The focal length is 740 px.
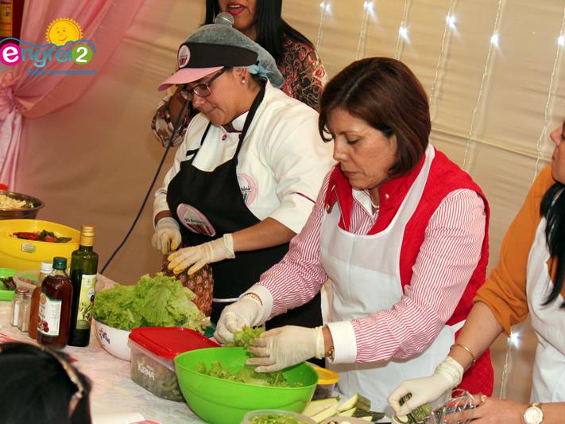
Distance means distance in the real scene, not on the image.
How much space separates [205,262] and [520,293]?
102 centimetres

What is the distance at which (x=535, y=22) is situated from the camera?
265cm

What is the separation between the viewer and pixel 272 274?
7.64 ft

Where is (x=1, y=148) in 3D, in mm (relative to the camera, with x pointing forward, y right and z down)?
(5389, -2032, -461)

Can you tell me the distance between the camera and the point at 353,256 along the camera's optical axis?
2.14 metres

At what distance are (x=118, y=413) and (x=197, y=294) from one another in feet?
2.73

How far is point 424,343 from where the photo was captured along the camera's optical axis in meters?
1.97

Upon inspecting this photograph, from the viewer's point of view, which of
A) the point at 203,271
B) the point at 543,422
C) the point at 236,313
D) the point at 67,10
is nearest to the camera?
the point at 543,422

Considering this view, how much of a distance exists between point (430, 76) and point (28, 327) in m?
1.80

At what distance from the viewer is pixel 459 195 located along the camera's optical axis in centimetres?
199

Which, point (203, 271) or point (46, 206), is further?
point (46, 206)

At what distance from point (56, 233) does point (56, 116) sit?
105 inches

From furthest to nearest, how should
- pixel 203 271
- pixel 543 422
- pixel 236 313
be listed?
pixel 203 271 > pixel 236 313 > pixel 543 422

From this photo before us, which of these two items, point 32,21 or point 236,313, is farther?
point 32,21

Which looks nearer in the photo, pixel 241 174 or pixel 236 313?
pixel 236 313

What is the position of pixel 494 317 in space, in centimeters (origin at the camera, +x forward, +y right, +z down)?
(201, 57, 28)

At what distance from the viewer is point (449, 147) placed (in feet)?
9.63

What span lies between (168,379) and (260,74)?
1.28 meters

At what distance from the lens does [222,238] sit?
2565mm

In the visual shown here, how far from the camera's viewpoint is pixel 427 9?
3005 millimetres

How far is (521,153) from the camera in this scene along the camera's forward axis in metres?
2.70

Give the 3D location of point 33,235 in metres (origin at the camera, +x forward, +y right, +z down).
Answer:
(2.80, -0.94, 0.09)

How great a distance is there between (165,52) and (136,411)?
3.23m
